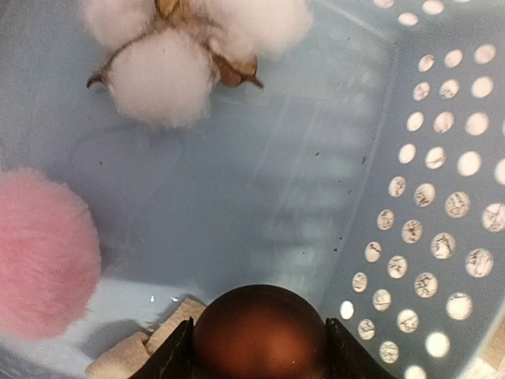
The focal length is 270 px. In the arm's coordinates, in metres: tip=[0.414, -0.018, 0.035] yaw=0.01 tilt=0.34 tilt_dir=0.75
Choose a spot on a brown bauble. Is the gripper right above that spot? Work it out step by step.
Brown bauble: pixel (260, 332)
Where the gripper would land: (245, 296)
Gap right in the picture ≈ -0.005 m, after correcting for the viewing angle (in raw pixels, the point is right of the landing spot)
Gap up in the picture ≈ 0.017 m, after correcting for the viewing angle (in raw pixels, the point is below the landing spot)
Picture right, in the arm's axes = (cos(yaw), sin(yaw)) = (cos(0.01), sin(0.01)) = (1.000, 0.010)
Picture up, in the arm's axes = (-sin(yaw), cos(yaw)) = (-0.010, 1.000)
Move = gap right · picture right + gap up · picture up = -0.005 · (1.000, 0.010) + 0.017 · (-0.010, 1.000) = (-0.005, 0.017) m
Target = tip + move = (0.414, -0.018) + (-0.005, 0.017) = (0.409, -0.001) m
Length of the move = √((-0.005)² + 0.017²) = 0.018 m
Lined up (within 0.02 m)? 0.018 < 0.02, so yes
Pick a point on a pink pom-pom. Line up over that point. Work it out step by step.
Pink pom-pom: pixel (50, 246)
Where the gripper would land: (245, 296)
Gap right in the picture ≈ -0.067 m
Gap up in the picture ≈ 0.045 m
Picture right, in the arm's axes = (cos(yaw), sin(yaw)) = (cos(0.01), sin(0.01)) = (1.000, 0.010)
Picture up, in the arm's axes = (-sin(yaw), cos(yaw)) = (-0.010, 1.000)
Move = gap right · picture right + gap up · picture up = -0.067 · (1.000, 0.010) + 0.045 · (-0.010, 1.000) = (-0.067, 0.044) m
Target = tip + move = (0.414, -0.018) + (-0.067, 0.044) = (0.347, 0.026) m
Length of the move = √((-0.067)² + 0.044²) = 0.080 m
Lined up before the move (within 0.02 m)? 0.080 ≥ 0.02, so no
